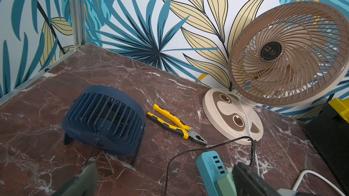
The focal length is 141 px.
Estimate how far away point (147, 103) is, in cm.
43.3
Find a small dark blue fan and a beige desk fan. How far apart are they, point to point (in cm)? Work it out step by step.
Small dark blue fan: pixel (105, 120), depth ≈ 20.3 cm
Beige desk fan: pixel (286, 54), depth ≈ 32.5 cm
Offset across the image ≈ 38.4 cm
Depth offset = 32.5 - 20.3 = 12.2 cm
Distance = √(offset across the image² + depth offset²) = √(38.4² + 12.2²) = 40.3 cm
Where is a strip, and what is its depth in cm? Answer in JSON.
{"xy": [210, 170], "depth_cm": 31.0}
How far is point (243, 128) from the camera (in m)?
0.443
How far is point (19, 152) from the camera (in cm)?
25.5
